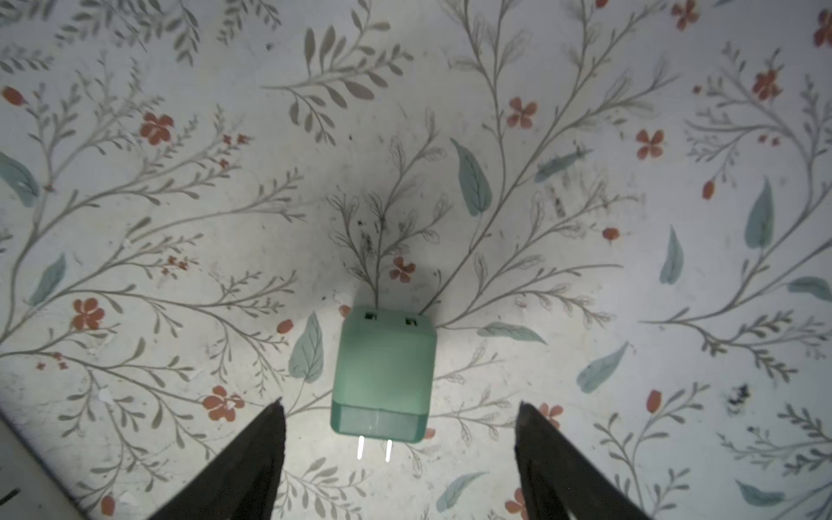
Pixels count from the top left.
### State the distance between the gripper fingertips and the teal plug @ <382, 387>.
That's about 2.4cm.

